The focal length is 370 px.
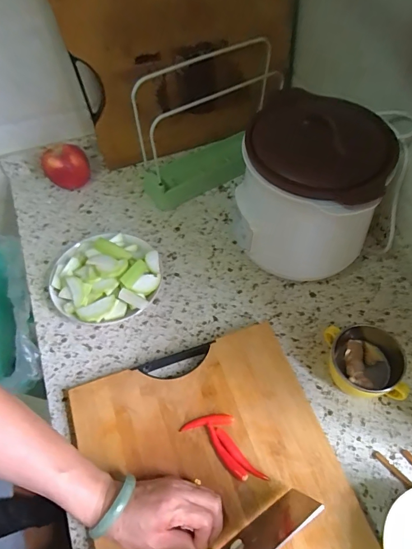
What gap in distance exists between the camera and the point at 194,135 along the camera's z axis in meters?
0.90

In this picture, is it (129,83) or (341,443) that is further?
(129,83)

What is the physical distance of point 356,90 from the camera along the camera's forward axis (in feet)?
2.37

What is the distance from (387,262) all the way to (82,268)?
497mm

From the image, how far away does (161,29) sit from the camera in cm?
64.1

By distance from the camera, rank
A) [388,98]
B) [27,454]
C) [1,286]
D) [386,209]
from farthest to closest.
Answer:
[1,286]
[388,98]
[386,209]
[27,454]

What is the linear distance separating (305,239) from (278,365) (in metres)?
0.18

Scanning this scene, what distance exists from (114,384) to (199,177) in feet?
1.43

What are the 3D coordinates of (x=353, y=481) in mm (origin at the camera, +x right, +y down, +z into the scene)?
(186, 261, 430)

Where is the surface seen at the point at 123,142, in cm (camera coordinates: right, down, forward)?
(-15.1, -24.1, 74.3)

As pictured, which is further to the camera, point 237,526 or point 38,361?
point 38,361

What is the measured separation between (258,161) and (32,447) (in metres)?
0.40

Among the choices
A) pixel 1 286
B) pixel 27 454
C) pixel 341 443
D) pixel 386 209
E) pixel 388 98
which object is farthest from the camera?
pixel 1 286

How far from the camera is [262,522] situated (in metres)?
0.39

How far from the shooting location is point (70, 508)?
36.0 centimetres

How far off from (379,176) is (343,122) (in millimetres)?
96

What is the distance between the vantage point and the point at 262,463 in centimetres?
42.7

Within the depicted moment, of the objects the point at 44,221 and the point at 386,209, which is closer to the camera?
the point at 386,209

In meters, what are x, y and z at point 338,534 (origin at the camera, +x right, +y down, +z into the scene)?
(0.148, 0.292, 0.379)

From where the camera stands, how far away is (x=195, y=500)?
37.3 centimetres

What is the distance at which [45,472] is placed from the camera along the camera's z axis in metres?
0.35

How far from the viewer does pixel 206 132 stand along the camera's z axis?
0.90m

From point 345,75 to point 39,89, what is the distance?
0.55m
